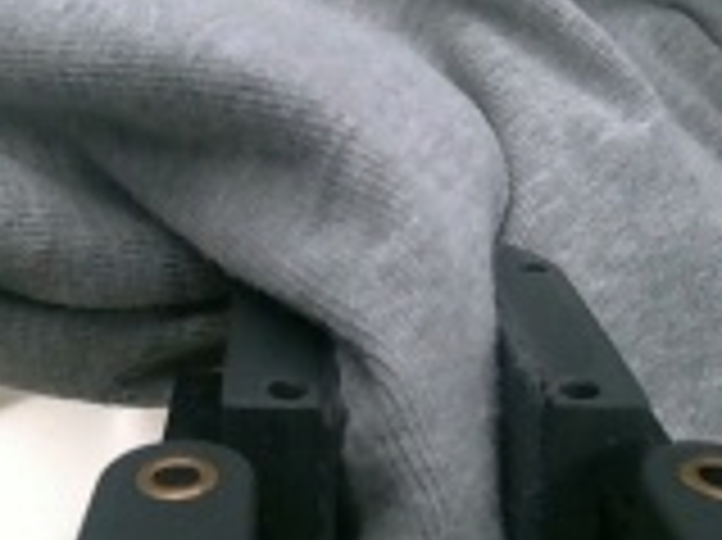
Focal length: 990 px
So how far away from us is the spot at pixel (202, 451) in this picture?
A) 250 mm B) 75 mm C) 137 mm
B
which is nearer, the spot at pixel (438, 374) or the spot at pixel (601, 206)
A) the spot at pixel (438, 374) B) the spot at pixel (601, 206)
A
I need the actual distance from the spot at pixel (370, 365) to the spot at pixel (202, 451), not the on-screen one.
18 mm
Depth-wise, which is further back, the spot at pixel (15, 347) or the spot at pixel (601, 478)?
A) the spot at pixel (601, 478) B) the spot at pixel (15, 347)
B
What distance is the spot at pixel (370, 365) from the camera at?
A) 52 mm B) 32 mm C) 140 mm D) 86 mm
D
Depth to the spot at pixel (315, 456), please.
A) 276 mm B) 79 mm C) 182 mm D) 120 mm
B
